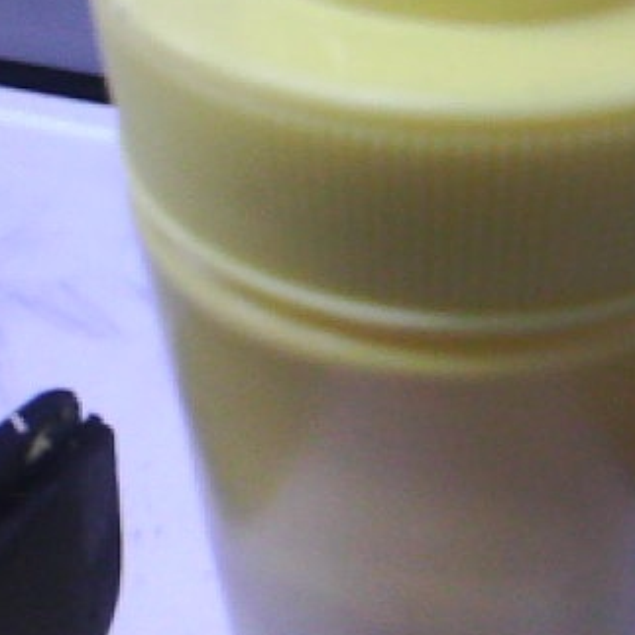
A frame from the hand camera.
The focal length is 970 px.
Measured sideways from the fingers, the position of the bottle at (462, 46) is 0.2 cm to the right.
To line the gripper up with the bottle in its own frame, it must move 5.5 cm up.
